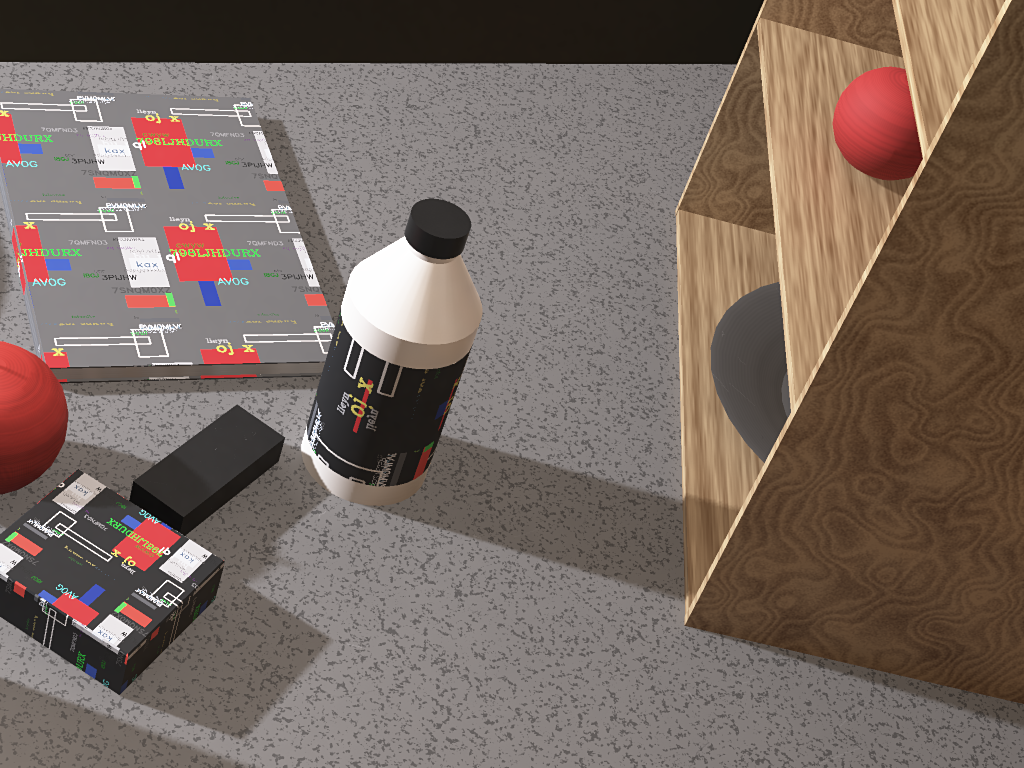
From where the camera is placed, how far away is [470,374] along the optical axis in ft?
3.577

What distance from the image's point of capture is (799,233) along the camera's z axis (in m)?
1.001

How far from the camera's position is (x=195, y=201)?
1117mm

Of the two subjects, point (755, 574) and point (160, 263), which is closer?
point (755, 574)

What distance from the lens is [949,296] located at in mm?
839

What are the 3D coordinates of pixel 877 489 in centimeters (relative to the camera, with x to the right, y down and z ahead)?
(17.8, 5.1, 92.0)

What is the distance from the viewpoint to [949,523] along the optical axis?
93.2cm

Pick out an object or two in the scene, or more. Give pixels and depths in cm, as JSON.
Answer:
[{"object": "block", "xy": [208, 470], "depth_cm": 95.3}, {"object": "box", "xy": [102, 580], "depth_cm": 86.9}]

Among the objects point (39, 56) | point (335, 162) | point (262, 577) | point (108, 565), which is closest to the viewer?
point (108, 565)

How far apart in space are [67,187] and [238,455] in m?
0.229

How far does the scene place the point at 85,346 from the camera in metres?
1.003

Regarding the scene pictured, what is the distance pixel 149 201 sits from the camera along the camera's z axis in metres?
1.105

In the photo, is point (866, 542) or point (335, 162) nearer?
point (866, 542)

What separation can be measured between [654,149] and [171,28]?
519 millimetres

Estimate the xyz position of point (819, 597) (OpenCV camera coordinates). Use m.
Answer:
(0.158, 0.110, 0.972)

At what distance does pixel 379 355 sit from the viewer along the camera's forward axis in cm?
92.5

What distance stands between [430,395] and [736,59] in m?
1.061

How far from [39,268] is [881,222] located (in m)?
0.462
